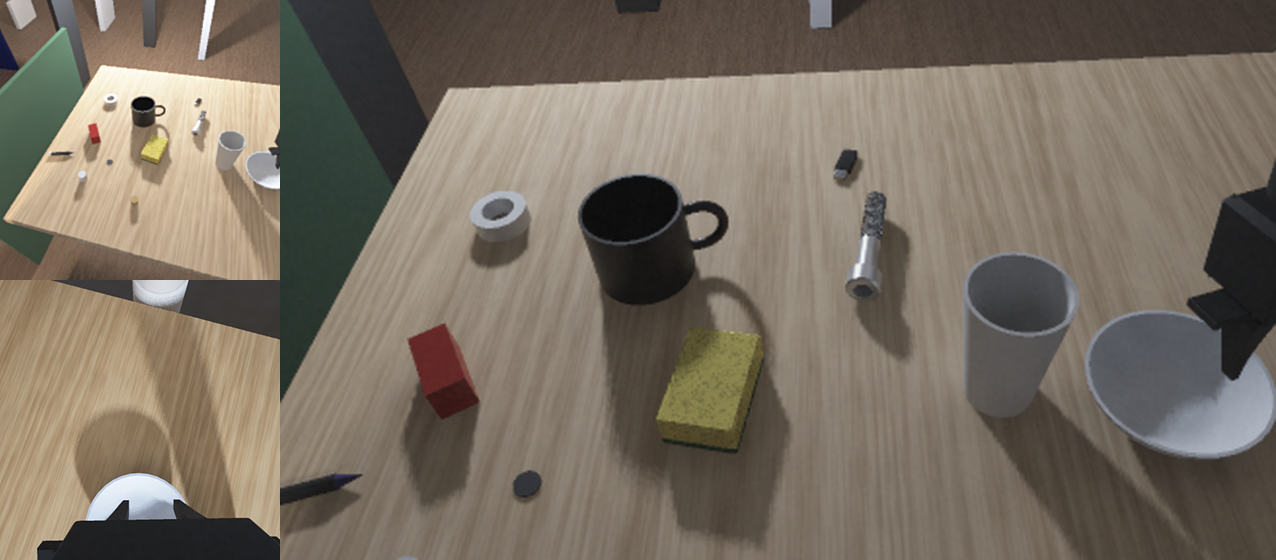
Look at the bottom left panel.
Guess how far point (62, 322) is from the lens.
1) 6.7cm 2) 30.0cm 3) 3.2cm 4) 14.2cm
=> 2
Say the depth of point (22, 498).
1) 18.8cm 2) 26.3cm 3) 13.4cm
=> 2
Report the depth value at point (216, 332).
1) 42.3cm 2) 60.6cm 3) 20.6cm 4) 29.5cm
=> 4
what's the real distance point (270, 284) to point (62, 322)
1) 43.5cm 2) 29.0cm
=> 1
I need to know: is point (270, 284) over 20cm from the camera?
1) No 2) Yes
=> 2
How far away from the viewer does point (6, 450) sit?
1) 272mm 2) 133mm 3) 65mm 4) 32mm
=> 1
